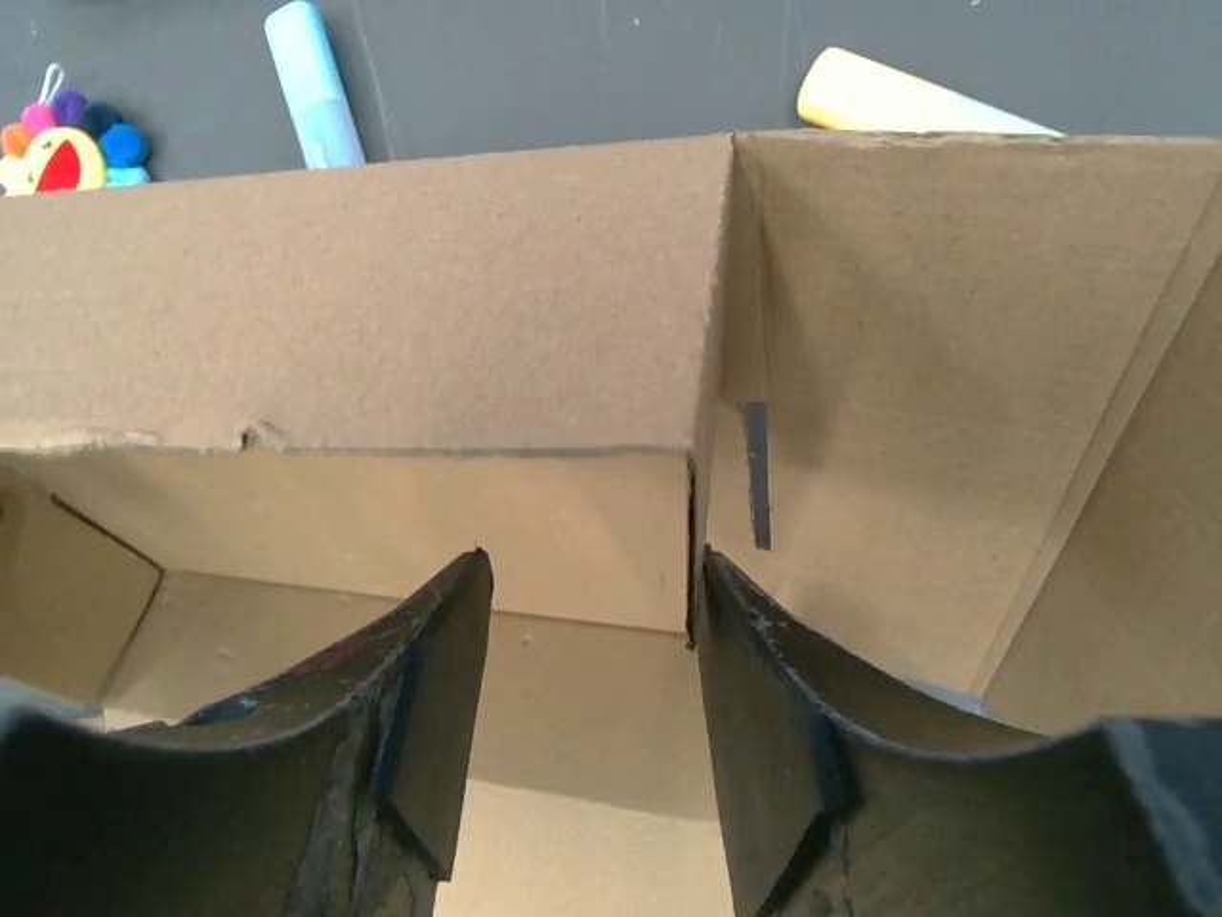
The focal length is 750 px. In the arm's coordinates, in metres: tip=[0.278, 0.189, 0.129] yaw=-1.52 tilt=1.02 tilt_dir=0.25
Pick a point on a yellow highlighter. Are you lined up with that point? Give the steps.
Yellow highlighter: pixel (850, 90)
Where the gripper would land if lowered vertically: (687, 562)
Error right in the image ≈ 0.055 m
Error up in the image ≈ 0.148 m
Image right, in the arm's axes = (cos(yaw), sin(yaw)) = (cos(-1.52), sin(-1.52)) = (0.051, -0.999)
Image up, in the arm's axes = (-sin(yaw), cos(yaw)) = (0.999, 0.051)
Move = error right * image right + error up * image up = 0.055 * (0.051, -0.999) + 0.148 * (0.999, 0.051) = (0.151, -0.047) m
Target = tip + move = (0.278, 0.189) + (0.151, -0.047) = (0.429, 0.142) m
Length of the move = sqrt(0.151^2 + (-0.047)^2) = 0.158 m
Lined up (within 0.02 m)? 0.158 >= 0.02, so no
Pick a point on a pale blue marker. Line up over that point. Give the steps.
Pale blue marker: pixel (302, 58)
Where the gripper would land if lowered vertically: (687, 562)
Error right in the image ≈ -0.151 m
Error up in the image ≈ 0.197 m
Image right, in the arm's axes = (cos(yaw), sin(yaw)) = (cos(-1.52), sin(-1.52)) = (0.051, -0.999)
Image up, in the arm's axes = (-sin(yaw), cos(yaw)) = (0.999, 0.051)
Move = error right * image right + error up * image up = -0.151 * (0.051, -0.999) + 0.197 * (0.999, 0.051) = (0.189, 0.161) m
Target = tip + move = (0.278, 0.189) + (0.189, 0.161) = (0.467, 0.350) m
Length of the move = sqrt(0.189^2 + 0.161^2) = 0.248 m
Lined up before moving (within 0.02 m)? 0.248 >= 0.02, so no
